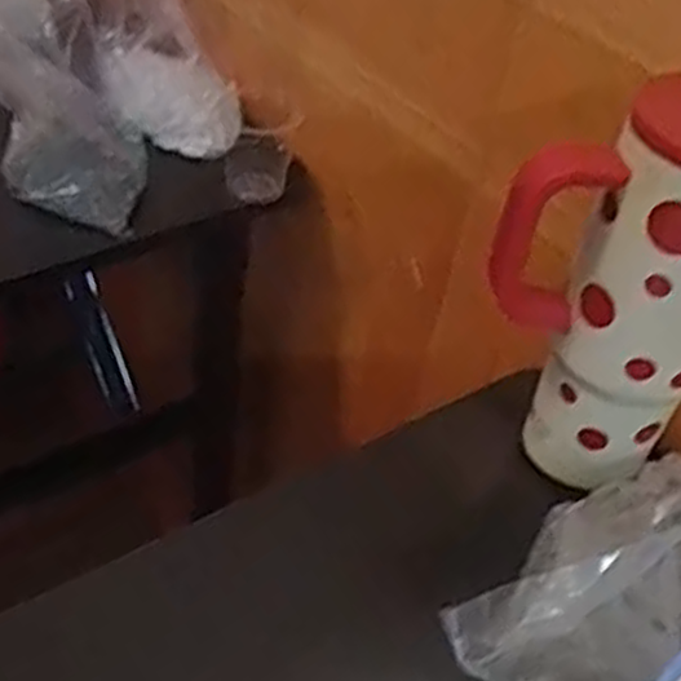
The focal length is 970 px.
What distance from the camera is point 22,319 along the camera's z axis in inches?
40.28

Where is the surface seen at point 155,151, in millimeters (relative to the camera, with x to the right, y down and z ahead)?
(-156, -153, 824)

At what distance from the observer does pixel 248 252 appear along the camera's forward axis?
0.84 meters

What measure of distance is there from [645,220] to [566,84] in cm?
16.9

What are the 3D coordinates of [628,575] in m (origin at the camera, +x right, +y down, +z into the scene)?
(0.117, 0.098, 0.400)

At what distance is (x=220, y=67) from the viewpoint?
88.5 centimetres

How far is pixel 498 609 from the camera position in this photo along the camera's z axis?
40.0cm

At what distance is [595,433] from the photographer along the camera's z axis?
1.793ft

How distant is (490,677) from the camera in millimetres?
407

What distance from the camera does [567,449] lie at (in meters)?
0.56

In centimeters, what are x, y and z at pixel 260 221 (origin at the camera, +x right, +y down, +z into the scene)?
(-6.8, -9.4, 81.3)

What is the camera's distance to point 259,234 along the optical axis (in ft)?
2.70

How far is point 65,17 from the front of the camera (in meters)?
0.76

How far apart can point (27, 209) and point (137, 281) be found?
0.38 meters
